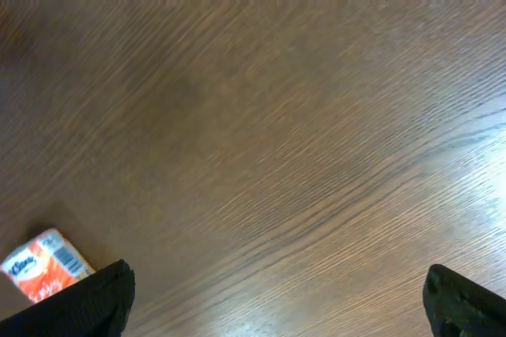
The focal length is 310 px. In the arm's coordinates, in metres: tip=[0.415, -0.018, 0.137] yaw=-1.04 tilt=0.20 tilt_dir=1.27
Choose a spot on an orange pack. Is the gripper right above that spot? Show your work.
Orange pack: pixel (46, 266)
Where the gripper would land: (303, 161)
Gap right in the image ≈ -0.223 m
Gap up in the image ≈ -0.100 m
Image right, in the arm's axes = (cos(yaw), sin(yaw)) = (cos(-1.04), sin(-1.04)) = (0.506, -0.862)
Image up, in the arm's axes = (-sin(yaw), cos(yaw)) = (0.862, 0.506)
Move = gap right · image right + gap up · image up = -0.223 · (0.506, -0.862) + (-0.100) · (0.862, 0.506) = (-0.199, 0.142) m
New position = tip + move = (0.415, -0.018) + (-0.199, 0.142) = (0.216, 0.124) m
Distance to move = √((-0.199)² + 0.142²) = 0.244 m
Lined up (within 0.02 m)? 0.244 ≥ 0.02, so no
